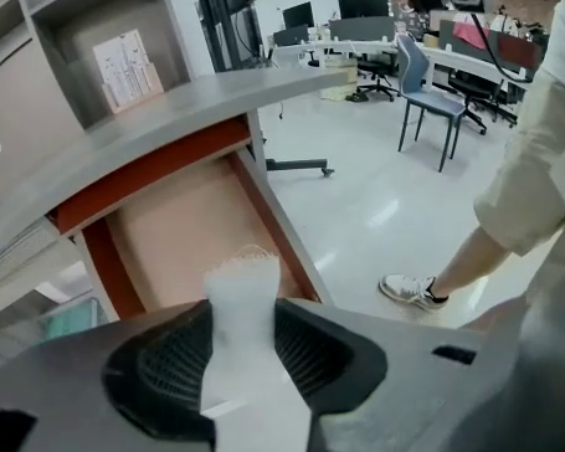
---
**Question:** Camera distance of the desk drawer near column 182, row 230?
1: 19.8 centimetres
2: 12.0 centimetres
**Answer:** 1

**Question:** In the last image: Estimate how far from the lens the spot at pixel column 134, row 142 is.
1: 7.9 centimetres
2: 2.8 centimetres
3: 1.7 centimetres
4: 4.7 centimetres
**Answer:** 1

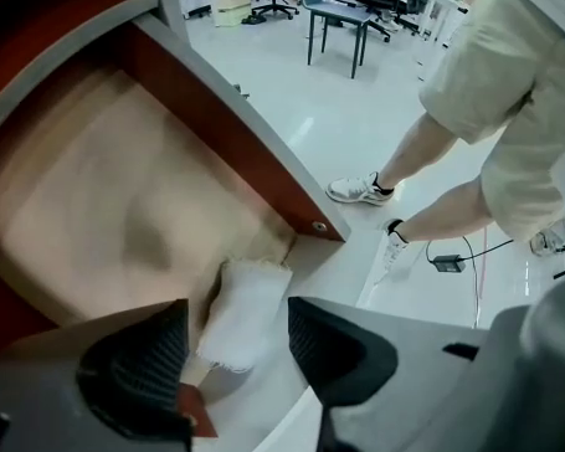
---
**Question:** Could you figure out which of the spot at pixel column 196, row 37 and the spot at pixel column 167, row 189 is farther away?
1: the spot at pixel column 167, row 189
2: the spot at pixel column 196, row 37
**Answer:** 2

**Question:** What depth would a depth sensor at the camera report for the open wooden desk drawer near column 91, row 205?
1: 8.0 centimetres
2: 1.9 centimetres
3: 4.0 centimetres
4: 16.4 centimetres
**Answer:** 1

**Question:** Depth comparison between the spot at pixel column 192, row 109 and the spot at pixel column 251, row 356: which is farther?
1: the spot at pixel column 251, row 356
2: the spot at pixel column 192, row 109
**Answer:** 1

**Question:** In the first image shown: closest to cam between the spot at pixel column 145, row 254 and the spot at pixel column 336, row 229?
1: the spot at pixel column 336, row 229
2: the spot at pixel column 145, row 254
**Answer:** 2

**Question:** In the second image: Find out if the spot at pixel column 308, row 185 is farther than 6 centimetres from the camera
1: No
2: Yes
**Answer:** 2

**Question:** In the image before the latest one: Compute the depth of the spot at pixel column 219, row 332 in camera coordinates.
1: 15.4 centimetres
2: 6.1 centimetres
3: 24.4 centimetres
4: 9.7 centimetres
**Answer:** 4

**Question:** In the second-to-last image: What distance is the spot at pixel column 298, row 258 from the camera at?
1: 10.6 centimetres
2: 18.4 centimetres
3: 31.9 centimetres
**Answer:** 2

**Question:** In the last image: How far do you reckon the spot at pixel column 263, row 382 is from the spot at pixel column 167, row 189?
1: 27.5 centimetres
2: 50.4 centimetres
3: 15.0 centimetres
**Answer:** 3

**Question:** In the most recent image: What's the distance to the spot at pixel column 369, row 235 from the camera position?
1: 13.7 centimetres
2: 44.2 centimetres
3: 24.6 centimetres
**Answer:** 1

